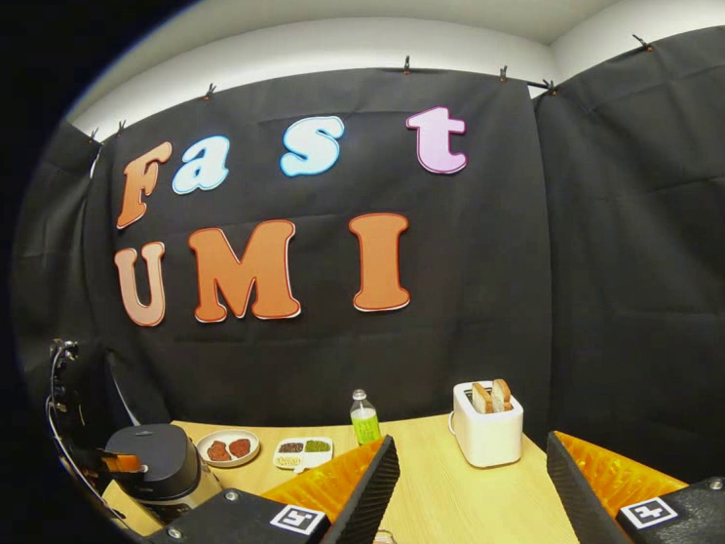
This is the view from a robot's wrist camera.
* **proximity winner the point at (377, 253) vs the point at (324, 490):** point at (324, 490)
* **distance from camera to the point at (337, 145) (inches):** 35.2
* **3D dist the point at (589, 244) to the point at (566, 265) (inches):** 4.5
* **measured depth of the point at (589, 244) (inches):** 28.0
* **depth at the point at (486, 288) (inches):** 34.4
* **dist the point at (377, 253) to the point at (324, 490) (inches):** 31.9
